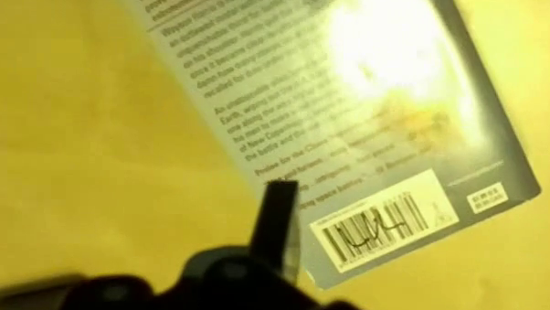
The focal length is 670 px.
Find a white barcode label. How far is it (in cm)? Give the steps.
Pixel: (402, 212)
Endpoints: (324, 248), (445, 194)
Apparent span = sqrt((445 - 324)^2 + (248 - 194)^2) = 133 px
Real span ≈ 5.8 cm
Depth = focal length * real span / apparent span = 670 * 5.8 / 133 = 29.2 cm
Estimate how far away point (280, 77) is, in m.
0.261
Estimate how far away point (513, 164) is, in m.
0.276
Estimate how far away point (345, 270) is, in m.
0.298
